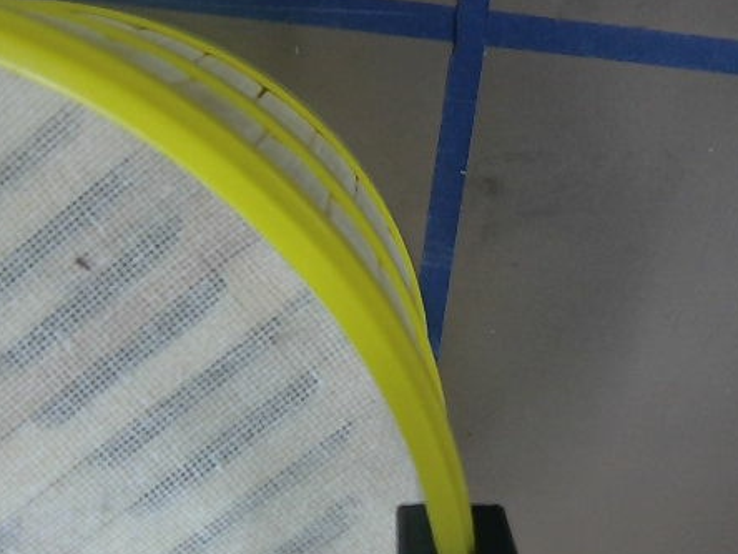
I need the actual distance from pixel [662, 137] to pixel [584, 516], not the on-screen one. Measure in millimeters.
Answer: 140 mm
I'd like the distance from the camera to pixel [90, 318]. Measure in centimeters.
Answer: 16.1 cm
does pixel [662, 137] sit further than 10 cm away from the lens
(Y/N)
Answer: Y
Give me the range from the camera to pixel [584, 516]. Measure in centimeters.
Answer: 28.2 cm
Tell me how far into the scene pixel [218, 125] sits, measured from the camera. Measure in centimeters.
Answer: 11.0 cm
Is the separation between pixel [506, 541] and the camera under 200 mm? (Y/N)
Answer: Y
